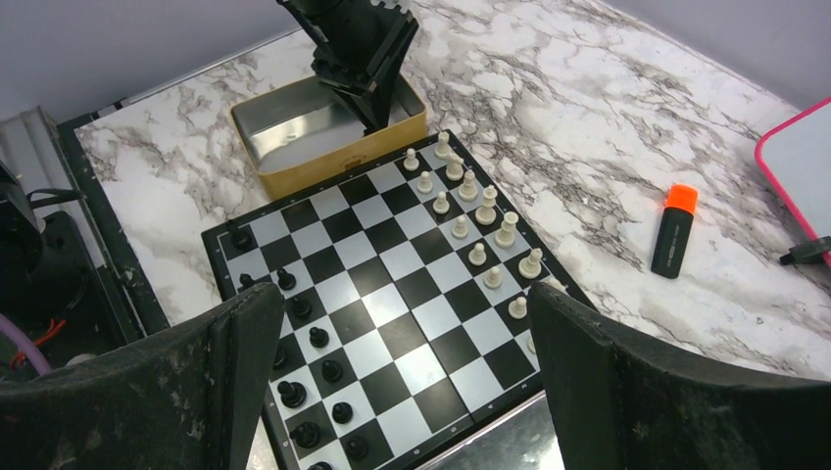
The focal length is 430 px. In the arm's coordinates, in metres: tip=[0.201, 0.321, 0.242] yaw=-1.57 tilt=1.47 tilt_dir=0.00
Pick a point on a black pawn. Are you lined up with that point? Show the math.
Black pawn: pixel (289, 389)
Where the gripper would land, going straight down: (414, 416)
Offset right in the picture ≈ -0.093 m
Offset up in the picture ≈ 0.016 m
Picture right, in the arm's axes = (cos(yaw), sin(yaw)) = (cos(-1.57), sin(-1.57)) = (0.001, -1.000)
Picture up, in the arm's axes = (-sin(yaw), cos(yaw)) = (1.000, 0.001)
Move = offset right × picture right + offset up × picture up = -0.093 × (0.001, -1.000) + 0.016 × (1.000, 0.001) = (0.016, 0.093) m
Goal = tip + move = (0.201, 0.321) + (0.016, 0.093) = (0.217, 0.414) m
Length of the move = √(0.016² + 0.093²) = 0.094 m
Lined up (within 0.02 m)? 0.094 ≥ 0.02, so no
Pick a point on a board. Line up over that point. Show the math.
Board: pixel (428, 345)
Where the gripper would land, going straight down: (414, 416)
Offset right in the picture ≈ 0.012 m
Offset up in the picture ≈ 0.056 m
Picture right, in the arm's axes = (cos(yaw), sin(yaw)) = (cos(-1.57), sin(-1.57)) = (0.001, -1.000)
Picture up, in the arm's axes = (-sin(yaw), cos(yaw)) = (1.000, 0.001)
Move = offset right × picture right + offset up × picture up = 0.012 × (0.001, -1.000) + 0.056 × (1.000, 0.001) = (0.056, -0.012) m
Goal = tip + move = (0.201, 0.321) + (0.056, -0.012) = (0.257, 0.309) m
Length of the move = √(0.056² + (-0.012)²) = 0.057 m
Lined up already (within 0.02 m)? 0.057 ≥ 0.02, so no
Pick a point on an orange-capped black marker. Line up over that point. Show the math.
Orange-capped black marker: pixel (676, 220)
Where the gripper would land, going straight down: (414, 416)
Offset right in the picture ≈ 0.255 m
Offset up in the picture ≈ 0.176 m
Picture right, in the arm's axes = (cos(yaw), sin(yaw)) = (cos(-1.57), sin(-1.57)) = (0.001, -1.000)
Picture up, in the arm's axes = (-sin(yaw), cos(yaw)) = (1.000, 0.001)
Move = offset right × picture right + offset up × picture up = 0.255 × (0.001, -1.000) + 0.176 × (1.000, 0.001) = (0.176, -0.255) m
Goal = tip + move = (0.201, 0.321) + (0.176, -0.255) = (0.377, 0.066) m
Length of the move = √(0.176² + (-0.255)²) = 0.310 m
Lined up already (within 0.02 m)? 0.310 ≥ 0.02, so no
